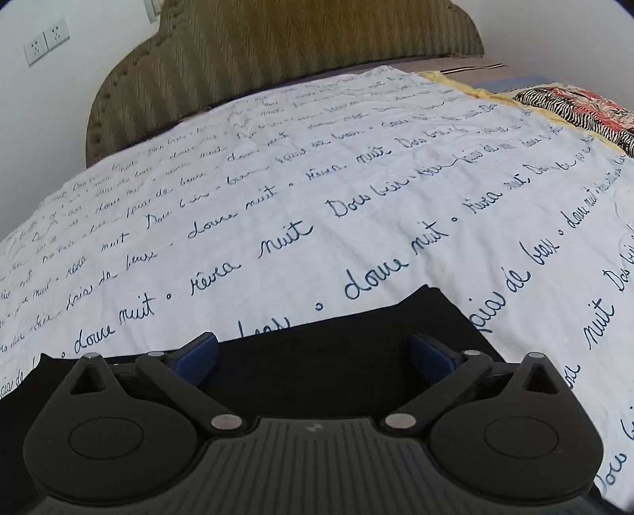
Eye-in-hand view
### Given point (358, 365) and point (505, 69), return the one farther from the camera.
point (505, 69)

### Can you tell me whether point (249, 382) or point (89, 361) is closer to the camera?
point (89, 361)

### 150mm — is point (62, 218) closer than that to the camera?
nope

### What's the straight distance from point (151, 375) over to point (499, 327), in millimetres? A rough figure will do. Just the number.
161

### depth check: point (499, 327) beyond point (151, 375)?
yep

### Let me check the distance from point (89, 361) to point (505, 69). [millimetres] A rough figure will do. Just the number.
1473

